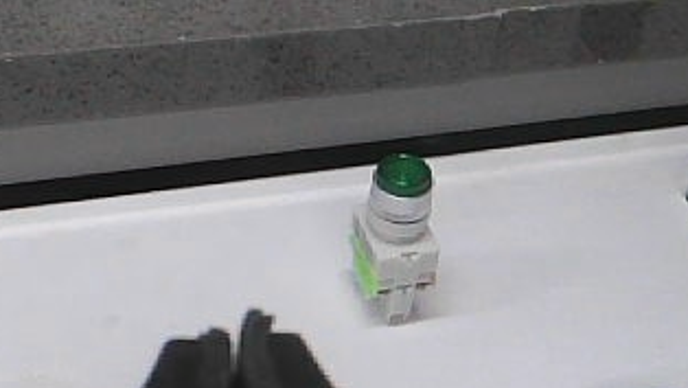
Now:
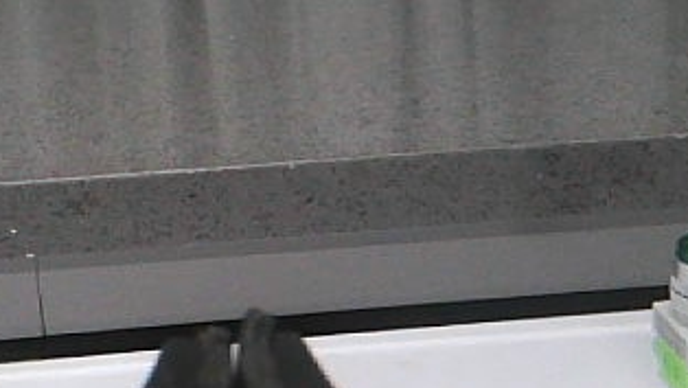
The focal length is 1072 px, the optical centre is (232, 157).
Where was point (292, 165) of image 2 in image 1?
[7, 58]
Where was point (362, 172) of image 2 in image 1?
[83, 63]
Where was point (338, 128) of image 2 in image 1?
out of view
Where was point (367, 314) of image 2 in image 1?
[90, 181]
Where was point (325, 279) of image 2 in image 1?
[47, 153]
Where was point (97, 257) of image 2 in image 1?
out of view
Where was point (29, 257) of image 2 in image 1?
out of view
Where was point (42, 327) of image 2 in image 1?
out of view
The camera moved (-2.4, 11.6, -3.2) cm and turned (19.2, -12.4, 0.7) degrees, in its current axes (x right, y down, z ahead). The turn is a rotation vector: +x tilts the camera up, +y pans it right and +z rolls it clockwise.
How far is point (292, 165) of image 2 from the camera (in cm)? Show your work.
Match in image 1: (7, 58)
Lens distortion: small
Corrected for the turn = (7, 58) rotated by (-19.2, 12.4, -0.7) degrees = (243, 424)
Shift in y = 424 - 165 = 259 px
Pixels from centre = 424 - 157 = 267 px
Depth = (focal length × move down - pixels from centre × move ahead) / shift = (1072 × 11.6 - 267 × (-3.2)) / 259 = (12435.2 - (-854.4)) / 259 = 13289.6 / 259 = 51.3 cm
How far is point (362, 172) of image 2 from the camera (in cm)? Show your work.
Match in image 1: (83, 63)
Lens distortion: small
Corrected for the turn = (83, 63) rotated by (-19.2, 12.4, -0.7) degrees = (319, 429)
Shift in y = 429 - 172 = 257 px
Pixels from centre = 429 - 157 = 272 px
Depth = (focal length × move down - pixels from centre × move ahead) / shift = (1072 × 11.6 - 272 × (-3.2)) / 257 = (12435.2 - (-870.4)) / 257 = 13305.6 / 257 = 51.8 cm
